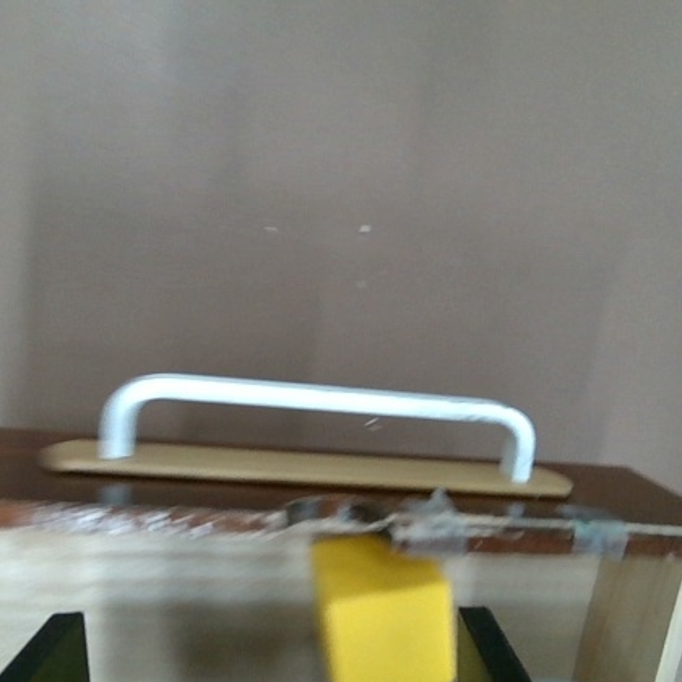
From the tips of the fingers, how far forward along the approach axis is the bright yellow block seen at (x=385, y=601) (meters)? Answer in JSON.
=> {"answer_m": 0.036}
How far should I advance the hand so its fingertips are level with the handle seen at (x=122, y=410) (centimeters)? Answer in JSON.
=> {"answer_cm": 6.3}
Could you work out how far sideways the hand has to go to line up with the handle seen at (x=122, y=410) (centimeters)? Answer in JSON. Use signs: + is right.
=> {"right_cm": -5.6}
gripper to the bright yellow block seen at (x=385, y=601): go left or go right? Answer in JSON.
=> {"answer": "right"}
